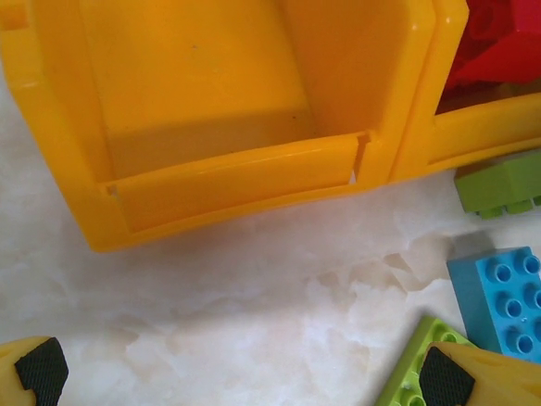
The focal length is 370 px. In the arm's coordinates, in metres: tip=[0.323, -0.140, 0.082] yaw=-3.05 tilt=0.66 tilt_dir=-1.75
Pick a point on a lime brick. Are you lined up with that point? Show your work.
Lime brick: pixel (407, 399)
Where the gripper would land if lowered vertically: (209, 329)
Error right in the image ≈ 0.087 m
Error up in the image ≈ -0.030 m
Image right, in the arm's axes = (cos(yaw), sin(yaw)) = (cos(-3.05), sin(-3.05)) = (-0.996, -0.091)
Image up, in the arm's axes = (-sin(yaw), cos(yaw)) = (0.091, -0.996)
Move = error right × image right + error up × image up = 0.087 × (-0.996, -0.091) + (-0.030) × (0.091, -0.996) = (-0.089, 0.022) m
New position = tip + move = (0.323, -0.140) + (-0.089, 0.022) = (0.234, -0.118) m
Distance to move = √((-0.089)² + 0.022²) = 0.092 m
Lined up (within 0.02 m)? 0.092 ≥ 0.02, so no
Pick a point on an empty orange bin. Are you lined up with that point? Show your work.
Empty orange bin: pixel (198, 121)
Where the gripper would land if lowered vertically: (209, 329)
Error right in the image ≈ -0.007 m
Error up in the image ≈ 0.096 m
Image right, in the arm's axes = (cos(yaw), sin(yaw)) = (cos(-3.05), sin(-3.05)) = (-0.996, -0.091)
Image up, in the arm's axes = (-sin(yaw), cos(yaw)) = (0.091, -0.996)
Move = error right × image right + error up × image up = -0.007 × (-0.996, -0.091) + 0.096 × (0.091, -0.996) = (0.016, -0.095) m
New position = tip + move = (0.323, -0.140) + (0.016, -0.095) = (0.339, -0.235) m
Distance to move = √(0.016² + (-0.095)²) = 0.096 m
Lined up (within 0.02 m)? 0.096 ≥ 0.02, so no
